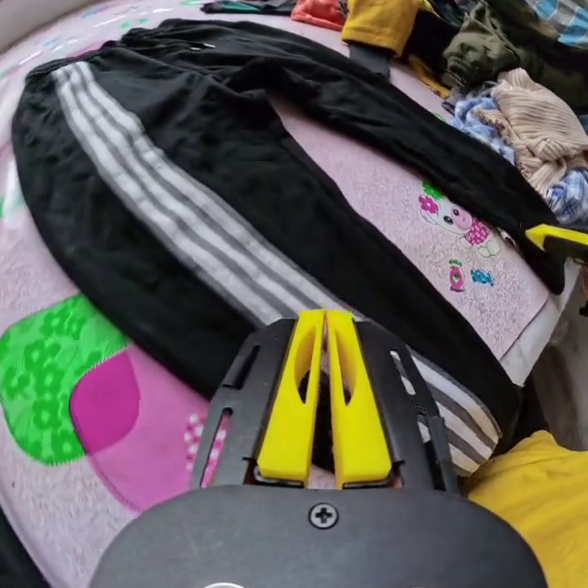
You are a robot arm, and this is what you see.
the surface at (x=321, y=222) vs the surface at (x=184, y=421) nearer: The surface at (x=184, y=421).
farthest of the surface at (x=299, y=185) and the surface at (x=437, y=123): The surface at (x=437, y=123).
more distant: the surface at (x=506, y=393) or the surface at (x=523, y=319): The surface at (x=523, y=319).
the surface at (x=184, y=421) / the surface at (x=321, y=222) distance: 178 mm.
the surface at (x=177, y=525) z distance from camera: 40 mm.
